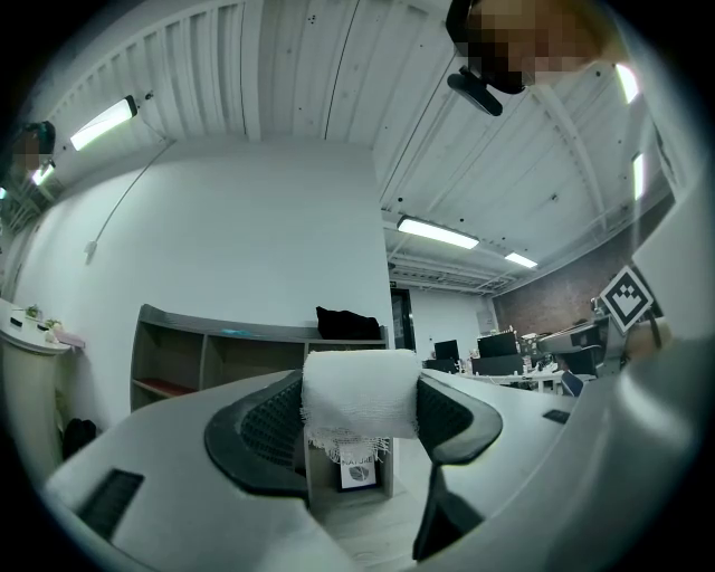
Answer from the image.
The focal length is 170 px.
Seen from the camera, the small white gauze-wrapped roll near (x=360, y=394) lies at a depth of 0.09 m.
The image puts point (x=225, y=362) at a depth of 0.47 m.
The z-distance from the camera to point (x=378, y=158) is 1.36 m.
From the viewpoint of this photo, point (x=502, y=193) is 1.54 m away.
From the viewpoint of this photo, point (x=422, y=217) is 2.07 m away.
